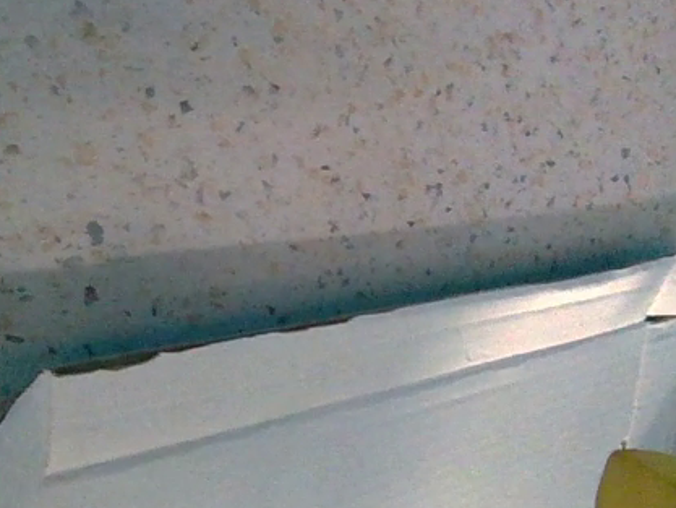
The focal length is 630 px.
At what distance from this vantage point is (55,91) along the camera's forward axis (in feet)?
0.347

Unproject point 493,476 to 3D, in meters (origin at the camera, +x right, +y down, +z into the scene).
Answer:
(0.047, 0.068, 0.198)

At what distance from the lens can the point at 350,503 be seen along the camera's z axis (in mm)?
164

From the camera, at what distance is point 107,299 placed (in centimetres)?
11.8

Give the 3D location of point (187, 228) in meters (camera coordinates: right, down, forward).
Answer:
(-0.030, -0.005, 0.125)

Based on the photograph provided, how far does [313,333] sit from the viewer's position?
0.465ft

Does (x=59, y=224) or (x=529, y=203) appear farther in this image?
(x=529, y=203)

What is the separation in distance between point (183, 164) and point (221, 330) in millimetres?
36

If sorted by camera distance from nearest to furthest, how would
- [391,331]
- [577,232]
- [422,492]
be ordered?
[391,331] → [422,492] → [577,232]

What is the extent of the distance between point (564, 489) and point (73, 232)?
18.9cm

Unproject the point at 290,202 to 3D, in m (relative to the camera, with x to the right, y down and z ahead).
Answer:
(-0.011, -0.011, 0.139)

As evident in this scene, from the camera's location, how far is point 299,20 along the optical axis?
0.132 m

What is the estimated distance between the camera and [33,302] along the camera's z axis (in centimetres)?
11.0

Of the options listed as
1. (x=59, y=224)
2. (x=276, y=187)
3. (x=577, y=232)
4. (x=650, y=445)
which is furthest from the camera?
(x=650, y=445)

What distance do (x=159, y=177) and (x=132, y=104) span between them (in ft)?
0.048

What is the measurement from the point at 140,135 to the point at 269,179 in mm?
30

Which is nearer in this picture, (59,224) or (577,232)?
(59,224)

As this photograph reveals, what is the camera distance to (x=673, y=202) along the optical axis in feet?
0.769

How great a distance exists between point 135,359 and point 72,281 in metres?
0.020

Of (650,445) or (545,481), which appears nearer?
(545,481)

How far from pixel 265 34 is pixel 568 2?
0.099 metres

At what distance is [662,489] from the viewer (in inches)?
3.26

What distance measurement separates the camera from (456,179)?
0.168m
